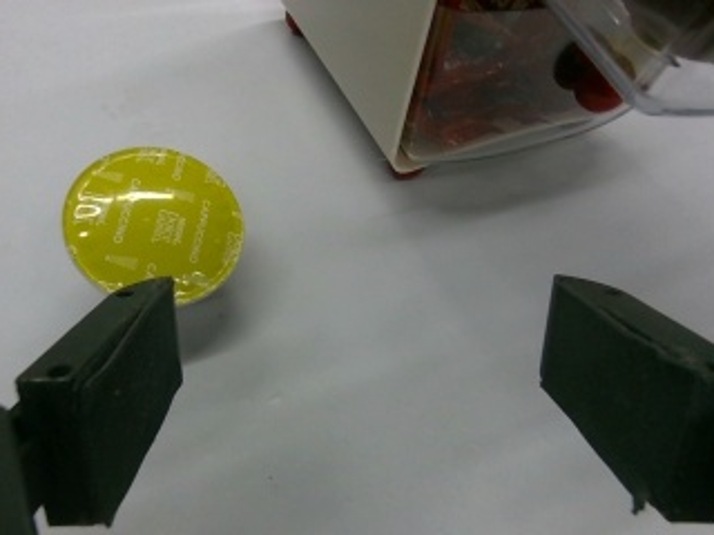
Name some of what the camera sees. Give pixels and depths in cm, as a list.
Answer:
- yellow foil-topped capsule [155,224]: 14.0 cm
- cream dispenser [375,67]: 17.8 cm

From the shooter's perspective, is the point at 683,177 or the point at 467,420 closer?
the point at 467,420

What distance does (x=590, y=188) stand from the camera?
0.221 meters

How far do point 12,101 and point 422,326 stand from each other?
8.47 inches

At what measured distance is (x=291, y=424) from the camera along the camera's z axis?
0.147 metres

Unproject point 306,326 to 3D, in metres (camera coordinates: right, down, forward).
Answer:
(-0.018, 0.020, 0.166)

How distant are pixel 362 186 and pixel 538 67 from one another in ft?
0.257

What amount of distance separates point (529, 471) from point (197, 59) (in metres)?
0.241

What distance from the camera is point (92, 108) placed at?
0.716 ft

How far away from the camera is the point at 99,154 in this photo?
202 millimetres

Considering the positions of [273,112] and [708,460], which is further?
[273,112]

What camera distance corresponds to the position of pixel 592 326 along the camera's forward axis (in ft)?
0.280

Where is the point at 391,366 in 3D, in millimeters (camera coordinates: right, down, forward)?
(11, 33, 161)

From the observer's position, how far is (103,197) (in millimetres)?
136

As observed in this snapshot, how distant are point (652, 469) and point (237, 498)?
10.3 cm

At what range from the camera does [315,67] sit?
0.830 ft

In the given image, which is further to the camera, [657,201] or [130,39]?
[130,39]

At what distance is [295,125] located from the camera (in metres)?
0.225
